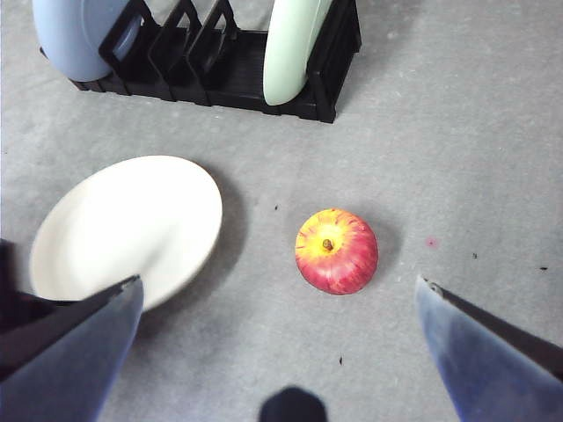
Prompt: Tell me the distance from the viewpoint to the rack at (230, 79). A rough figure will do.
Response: 20 inches

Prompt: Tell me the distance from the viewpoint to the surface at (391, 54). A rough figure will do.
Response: 18 inches

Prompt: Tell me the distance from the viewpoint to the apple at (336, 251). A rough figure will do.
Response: 13 inches

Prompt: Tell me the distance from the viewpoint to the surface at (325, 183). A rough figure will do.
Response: 17 inches

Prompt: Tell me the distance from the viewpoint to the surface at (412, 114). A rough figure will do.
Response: 17 inches

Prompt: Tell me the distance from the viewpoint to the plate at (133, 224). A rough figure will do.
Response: 18 inches

